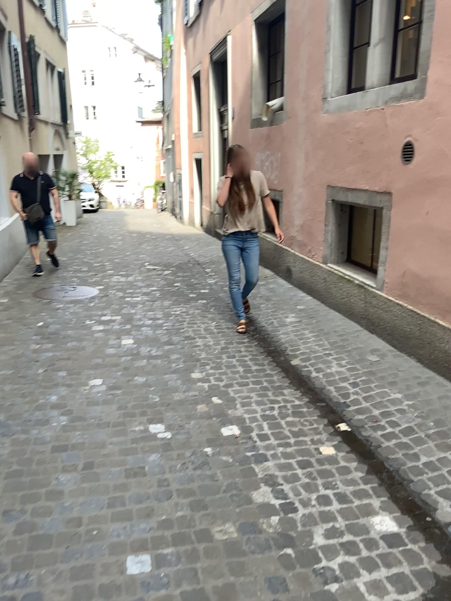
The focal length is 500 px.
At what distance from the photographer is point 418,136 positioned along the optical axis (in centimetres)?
343

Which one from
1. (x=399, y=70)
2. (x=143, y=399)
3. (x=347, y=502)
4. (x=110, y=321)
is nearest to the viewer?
(x=347, y=502)

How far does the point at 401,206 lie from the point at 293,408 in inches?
65.6

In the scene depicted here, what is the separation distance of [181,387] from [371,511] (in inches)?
61.8

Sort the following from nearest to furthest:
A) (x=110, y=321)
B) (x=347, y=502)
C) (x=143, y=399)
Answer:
(x=347, y=502)
(x=143, y=399)
(x=110, y=321)

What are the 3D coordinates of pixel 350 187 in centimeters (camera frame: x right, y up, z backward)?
(110, 93, -440)

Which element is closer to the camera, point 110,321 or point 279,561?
point 279,561

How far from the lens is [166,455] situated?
2607 millimetres

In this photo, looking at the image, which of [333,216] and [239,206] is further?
[333,216]

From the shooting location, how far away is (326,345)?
412 centimetres

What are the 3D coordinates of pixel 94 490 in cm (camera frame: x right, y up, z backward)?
(-60, -90, -229)

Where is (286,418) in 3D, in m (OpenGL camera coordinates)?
(0.38, -0.76, -3.06)

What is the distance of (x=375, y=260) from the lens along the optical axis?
435 centimetres

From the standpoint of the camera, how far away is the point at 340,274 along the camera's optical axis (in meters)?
4.78

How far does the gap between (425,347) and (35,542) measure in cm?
271

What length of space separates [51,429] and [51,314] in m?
2.25

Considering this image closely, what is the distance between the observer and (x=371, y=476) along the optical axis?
2.49m

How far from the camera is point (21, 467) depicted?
2434 millimetres

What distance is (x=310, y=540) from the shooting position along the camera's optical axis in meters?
2.06

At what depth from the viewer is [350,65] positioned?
4473mm

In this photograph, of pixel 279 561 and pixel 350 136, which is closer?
pixel 279 561

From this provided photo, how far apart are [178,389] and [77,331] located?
148 centimetres

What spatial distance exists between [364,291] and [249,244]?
1074 mm
